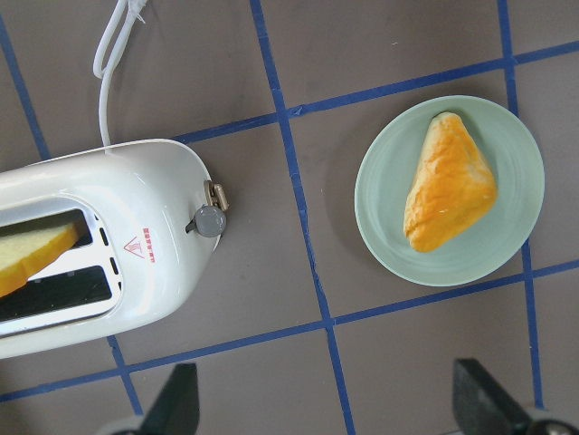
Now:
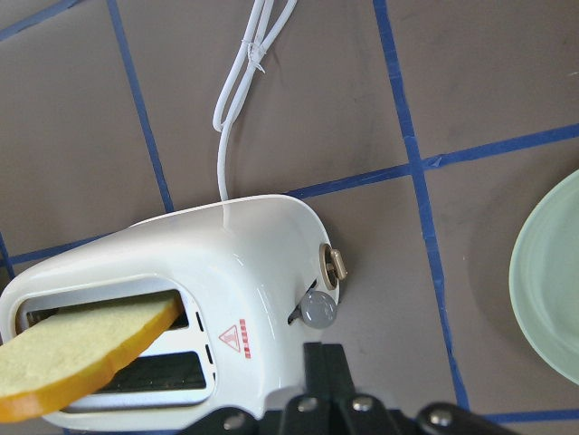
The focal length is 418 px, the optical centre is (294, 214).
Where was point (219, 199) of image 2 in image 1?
[102, 145]
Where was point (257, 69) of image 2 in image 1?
[137, 19]
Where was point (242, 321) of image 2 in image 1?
[145, 230]
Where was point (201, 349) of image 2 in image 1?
[106, 262]
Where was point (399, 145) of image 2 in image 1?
[268, 96]
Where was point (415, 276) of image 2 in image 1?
[284, 208]
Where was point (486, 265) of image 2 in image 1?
[338, 196]
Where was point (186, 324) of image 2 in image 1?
[90, 242]
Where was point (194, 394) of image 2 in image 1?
[100, 306]
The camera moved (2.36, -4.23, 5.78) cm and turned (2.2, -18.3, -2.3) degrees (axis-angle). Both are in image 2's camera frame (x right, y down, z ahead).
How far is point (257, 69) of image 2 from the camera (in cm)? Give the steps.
Match in image 1: (137, 19)
Lens distortion: small
Without the rotation = (137, 19) rotated by (-2.2, 18.3, 2.3) degrees = (285, 46)
Shift in x = 285 − 257 = 28 px
Pixels from centre = 285 − 294 = -9 px
Depth = (focal length × move right − pixels from centre × move ahead) ÷ shift = (418 × 2.36 − (-9) × 5.78) ÷ 28 = (986.48 − (-52.02)) ÷ 28 = 1038.5 ÷ 28 = 37.1 cm
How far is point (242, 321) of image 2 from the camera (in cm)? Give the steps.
Match in image 1: (145, 230)
Lens distortion: small
Without the rotation = (145, 230) rotated by (-2.2, 18.3, 2.3) degrees = (283, 242)
Shift in y = 242 − 321 = -79 px
Pixels from centre = 242 − 214 = 28 px
Depth = (focal length × move down − pixels from centre × move ahead) ÷ shift = (418 × (-4.23) − 28 × 5.78) ÷ (-79) = (-1768.14 − 161.84) ÷ (-79) = -1929.98 ÷ (-79) = 24.4 cm
